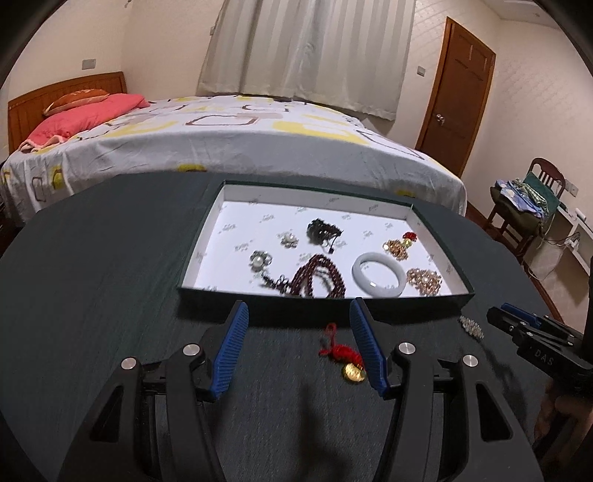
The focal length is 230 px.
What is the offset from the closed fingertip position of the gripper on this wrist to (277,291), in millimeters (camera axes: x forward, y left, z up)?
(95, 22, -9)

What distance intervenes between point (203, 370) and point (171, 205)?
34.0 centimetres

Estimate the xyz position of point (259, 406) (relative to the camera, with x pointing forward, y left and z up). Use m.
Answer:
(0.139, 0.030, -0.118)

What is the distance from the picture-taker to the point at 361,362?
17.0cm

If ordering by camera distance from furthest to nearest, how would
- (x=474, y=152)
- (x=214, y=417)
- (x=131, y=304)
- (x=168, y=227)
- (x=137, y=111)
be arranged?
(x=474, y=152), (x=137, y=111), (x=168, y=227), (x=131, y=304), (x=214, y=417)

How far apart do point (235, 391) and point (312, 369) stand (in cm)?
6.5

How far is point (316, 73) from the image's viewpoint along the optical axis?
1.398m

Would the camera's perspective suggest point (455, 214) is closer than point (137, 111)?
Yes

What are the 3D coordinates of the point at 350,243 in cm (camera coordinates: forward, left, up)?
(30.8, -7.0, 0.6)

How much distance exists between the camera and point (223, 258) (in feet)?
0.817

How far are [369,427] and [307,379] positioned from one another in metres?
0.068

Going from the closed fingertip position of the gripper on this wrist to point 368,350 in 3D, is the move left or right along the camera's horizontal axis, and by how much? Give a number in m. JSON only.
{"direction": "right", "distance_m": 0.029}

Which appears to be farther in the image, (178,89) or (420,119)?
(420,119)

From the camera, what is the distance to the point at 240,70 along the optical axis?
1349mm

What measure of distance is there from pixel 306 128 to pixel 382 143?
0.857 feet

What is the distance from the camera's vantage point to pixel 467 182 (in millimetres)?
2074

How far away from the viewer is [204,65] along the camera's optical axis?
1266 millimetres

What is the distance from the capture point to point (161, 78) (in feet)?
4.173

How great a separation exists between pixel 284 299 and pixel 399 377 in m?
0.124

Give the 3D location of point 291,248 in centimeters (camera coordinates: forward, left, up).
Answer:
(28.1, 1.0, 0.0)

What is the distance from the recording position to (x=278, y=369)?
6.52 inches

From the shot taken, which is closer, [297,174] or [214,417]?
[214,417]

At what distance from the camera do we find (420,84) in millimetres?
1478

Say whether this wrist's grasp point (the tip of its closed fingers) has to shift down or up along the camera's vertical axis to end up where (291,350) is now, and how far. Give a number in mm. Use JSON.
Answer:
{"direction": "down", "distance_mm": 53}

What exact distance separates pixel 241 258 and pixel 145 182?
0.343 m

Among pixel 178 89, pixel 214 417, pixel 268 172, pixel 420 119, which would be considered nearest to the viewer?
pixel 214 417

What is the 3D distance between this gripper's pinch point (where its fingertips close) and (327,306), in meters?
0.067
